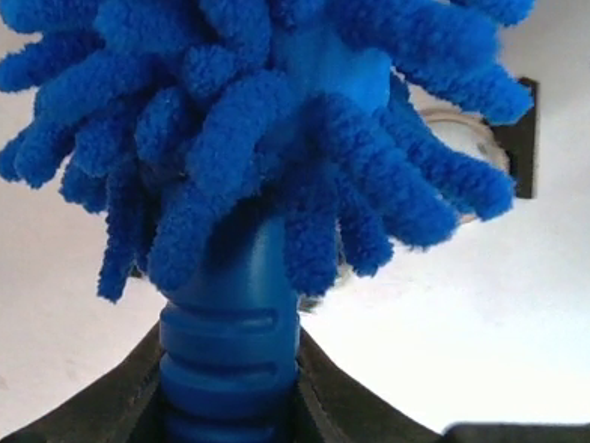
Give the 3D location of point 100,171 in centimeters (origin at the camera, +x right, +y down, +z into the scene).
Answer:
(-3.0, -0.8, 9.0)

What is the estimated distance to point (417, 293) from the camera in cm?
46.6

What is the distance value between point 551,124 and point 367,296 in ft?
0.684

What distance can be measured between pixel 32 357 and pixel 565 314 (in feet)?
1.352

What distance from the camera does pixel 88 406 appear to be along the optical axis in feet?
0.280

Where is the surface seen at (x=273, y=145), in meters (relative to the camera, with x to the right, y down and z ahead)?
(-0.003, -0.011, 0.088)

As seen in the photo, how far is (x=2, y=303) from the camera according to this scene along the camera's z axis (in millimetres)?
448

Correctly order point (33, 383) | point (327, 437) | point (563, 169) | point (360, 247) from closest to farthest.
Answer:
1. point (327, 437)
2. point (360, 247)
3. point (33, 383)
4. point (563, 169)

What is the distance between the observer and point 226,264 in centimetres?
9.5

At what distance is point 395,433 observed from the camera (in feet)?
0.254

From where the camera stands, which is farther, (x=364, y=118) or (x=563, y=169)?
(x=563, y=169)

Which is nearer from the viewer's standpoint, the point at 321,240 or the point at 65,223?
the point at 321,240

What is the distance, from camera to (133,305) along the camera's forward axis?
1.486ft

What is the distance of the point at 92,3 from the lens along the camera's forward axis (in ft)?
0.287

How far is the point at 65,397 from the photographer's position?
432 millimetres

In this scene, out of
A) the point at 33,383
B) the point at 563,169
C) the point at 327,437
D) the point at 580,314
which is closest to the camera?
the point at 327,437

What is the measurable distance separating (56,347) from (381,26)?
42.9cm

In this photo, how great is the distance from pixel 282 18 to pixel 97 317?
40.9 centimetres

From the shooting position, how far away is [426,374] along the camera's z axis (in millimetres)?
450

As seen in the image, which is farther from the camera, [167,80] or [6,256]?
[6,256]

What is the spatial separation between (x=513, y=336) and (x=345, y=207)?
409mm

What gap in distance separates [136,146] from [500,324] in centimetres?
42.2

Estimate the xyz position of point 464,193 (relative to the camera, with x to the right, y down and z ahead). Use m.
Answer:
(0.024, -0.004, 0.089)
